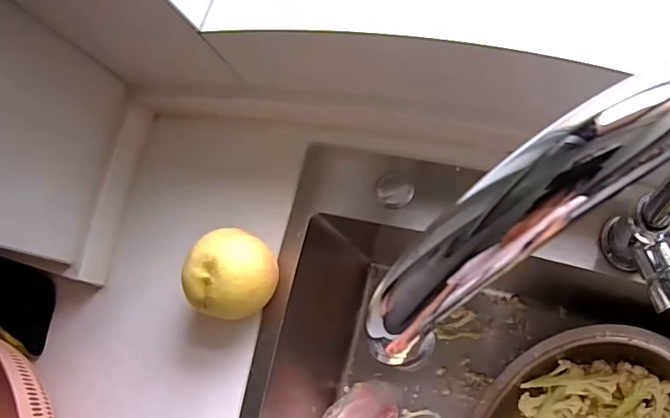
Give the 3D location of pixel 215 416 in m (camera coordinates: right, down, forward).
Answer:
(-0.127, 0.212, 0.501)

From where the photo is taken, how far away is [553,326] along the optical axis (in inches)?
23.84

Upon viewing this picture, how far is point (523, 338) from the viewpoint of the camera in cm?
62.7

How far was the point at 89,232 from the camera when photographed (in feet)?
1.853

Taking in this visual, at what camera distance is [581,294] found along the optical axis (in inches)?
24.32

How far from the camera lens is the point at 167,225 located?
0.576 meters

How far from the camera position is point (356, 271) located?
0.693 meters

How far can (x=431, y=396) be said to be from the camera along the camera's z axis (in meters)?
0.635

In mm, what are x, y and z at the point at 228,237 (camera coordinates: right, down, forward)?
(-100, 25, 482)

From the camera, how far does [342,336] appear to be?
0.688 metres

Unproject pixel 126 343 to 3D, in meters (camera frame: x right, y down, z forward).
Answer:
(-0.249, 0.149, 0.567)

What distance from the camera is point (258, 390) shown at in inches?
19.37
